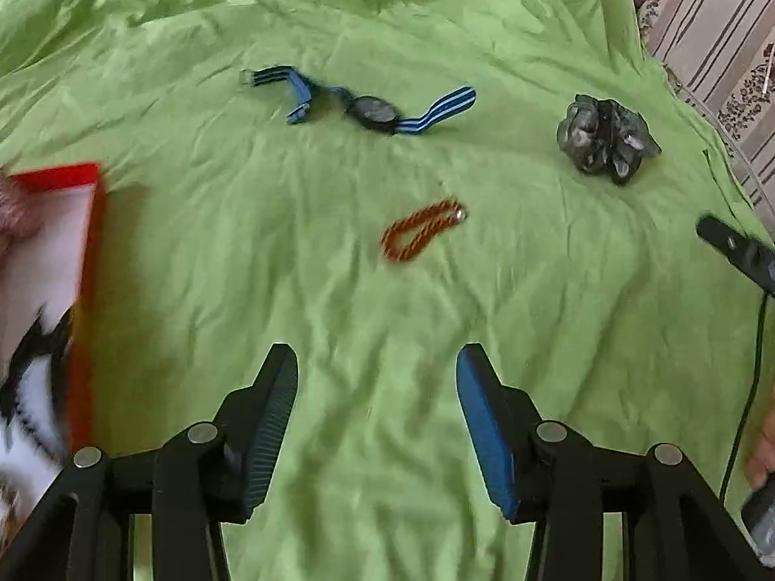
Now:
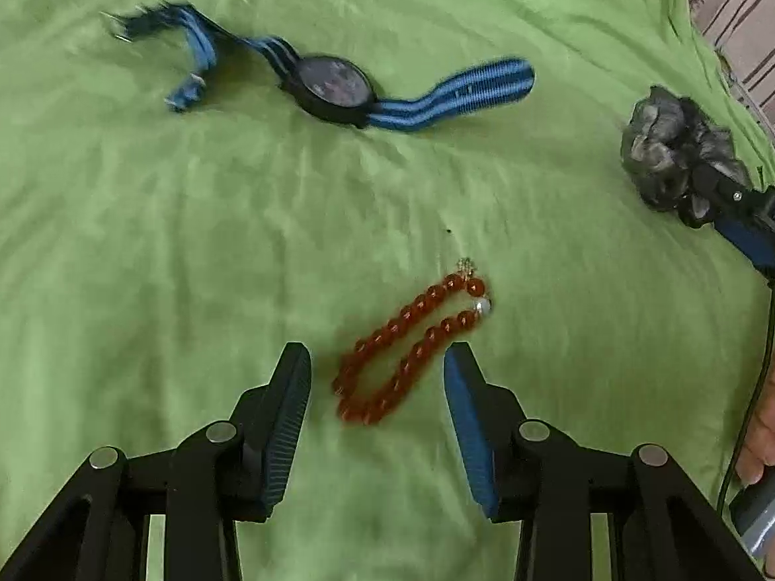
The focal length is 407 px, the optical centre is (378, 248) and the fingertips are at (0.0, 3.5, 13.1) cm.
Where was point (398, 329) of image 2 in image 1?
[414, 221]
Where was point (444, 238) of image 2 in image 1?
[439, 185]
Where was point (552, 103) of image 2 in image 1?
[512, 115]
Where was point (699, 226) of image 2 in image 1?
[625, 183]
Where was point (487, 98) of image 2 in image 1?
[455, 109]
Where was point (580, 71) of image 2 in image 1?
[535, 95]
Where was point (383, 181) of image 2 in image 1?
[404, 157]
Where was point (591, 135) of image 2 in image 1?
[538, 131]
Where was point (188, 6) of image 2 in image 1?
[289, 67]
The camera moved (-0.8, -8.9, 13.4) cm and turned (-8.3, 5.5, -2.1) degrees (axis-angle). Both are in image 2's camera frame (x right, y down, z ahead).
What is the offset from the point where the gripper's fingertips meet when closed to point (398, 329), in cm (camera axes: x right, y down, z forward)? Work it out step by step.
Match in image 1: (414, 221)
Lens distortion: small
Without the rotation = (414, 221) rotated by (8.3, -5.5, 2.1) degrees = (377, 162)
Parallax in y = 162 − 329 = -167 px
Pixels from centre = 162 − 248 = -86 px
Depth = (focal length × move down − pixels from centre × move ahead) ÷ parallax = (407 × (-8.9) − (-86) × 13.4) ÷ (-167) = (-3622.3 − (-1152.4)) ÷ (-167) = -2469.9 ÷ (-167) = 14.8 cm
Right of the camera = (x − centre x) × depth ÷ focal length = (398 − 378) × 14.8 ÷ 407 = 0.7 cm
Down from the camera = (y − centre y) × depth ÷ focal length = (329 − 248) × 14.8 ÷ 407 = 2.9 cm
Offset = (right, down, depth) − fingertips = (0.7, 2.9, 14.8) − (0.0, 3.5, 13.1) = (0.7, -0.6, 1.7) cm
If I closed now, would that point be between the fingertips? no
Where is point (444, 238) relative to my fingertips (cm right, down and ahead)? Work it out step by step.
Match in image 1: (439, 185)
Lens distortion: small
Without the rotation = (439, 185) rotated by (8.3, -5.5, 2.1) degrees = (404, 125)
Parallax in y = 125 − 238 = -113 px
Pixels from centre = 125 − 248 = -123 px
Depth = (focal length × move down − pixels from centre × move ahead) ÷ parallax = (407 × (-8.9) − (-123) × 13.4) ÷ (-113) = (-3622.3 − (-1648.2)) ÷ (-113) = -1974.1 ÷ (-113) = 17.5 cm
Right of the camera = (x − centre x) × depth ÷ focal length = (444 − 378) × 17.5 ÷ 407 = 2.8 cm
Down from the camera = (y − centre y) × depth ÷ focal length = (238 − 248) × 17.5 ÷ 407 = -0.4 cm
Offset = (right, down, depth) − fingertips = (2.8, -0.4, 17.5) − (0.0, 3.5, 13.1) = (2.8, -3.9, 4.4) cm
If I closed now, would that point be between the fingertips? no
